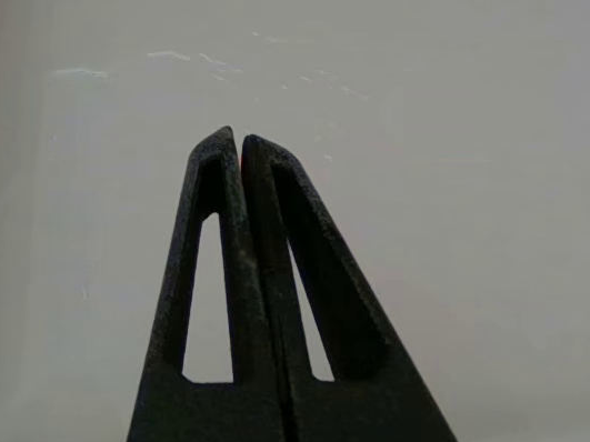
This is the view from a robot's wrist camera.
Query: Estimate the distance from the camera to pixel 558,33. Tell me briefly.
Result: 27 centimetres from the camera.
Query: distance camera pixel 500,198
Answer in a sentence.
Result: It's roughly 23 centimetres from the lens.
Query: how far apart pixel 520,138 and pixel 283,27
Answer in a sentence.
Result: They're about 9 centimetres apart.
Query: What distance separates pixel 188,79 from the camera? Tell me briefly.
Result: Somewhere near 25 centimetres.
